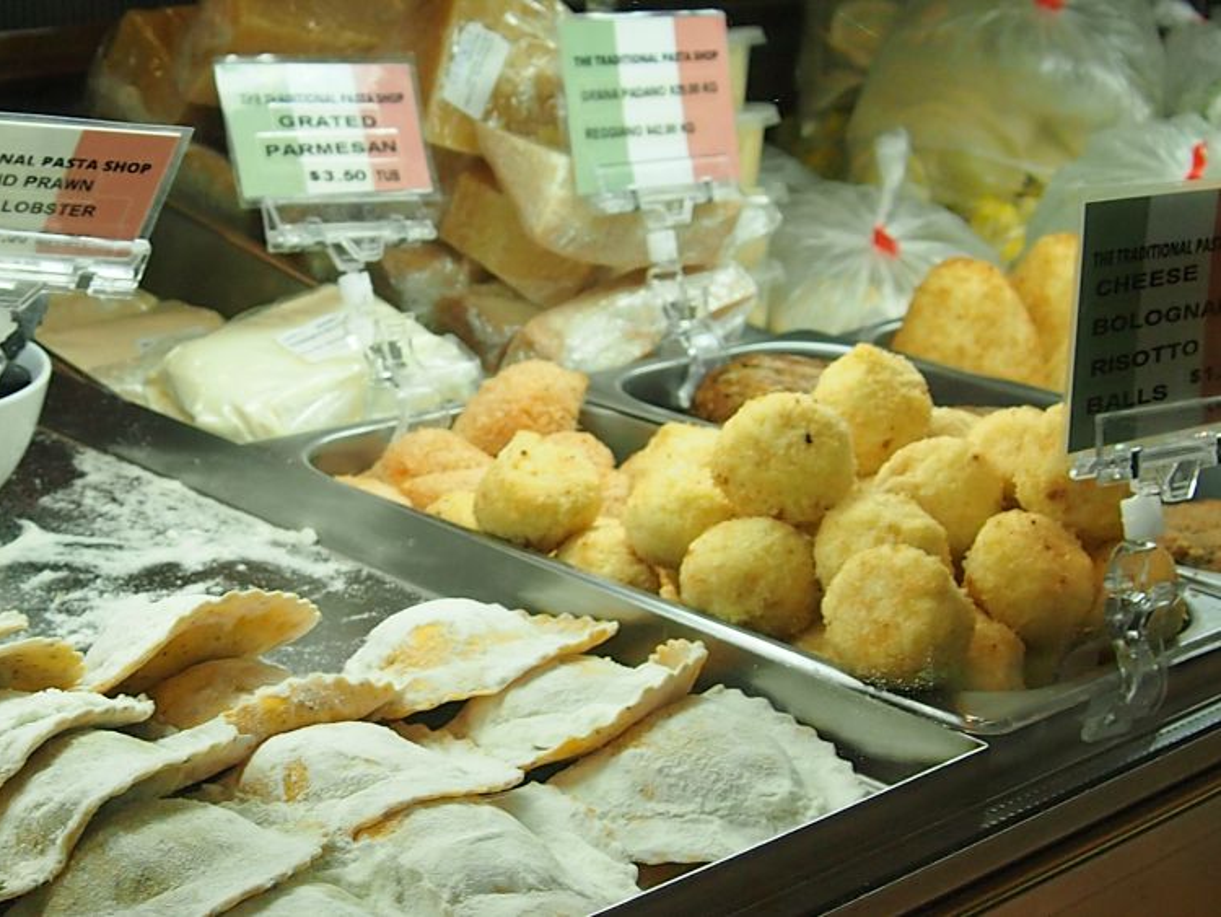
Q: From the camera, how far is the plastic wrapped cheese at (303, 370)?
[A] 2 ft [B] 5 ft
A: [B]
Q: Estimate depth: the stainless steel tray at (668, 378).
[A] 5 ft [B] 10 ft [C] 7 ft
A: [A]
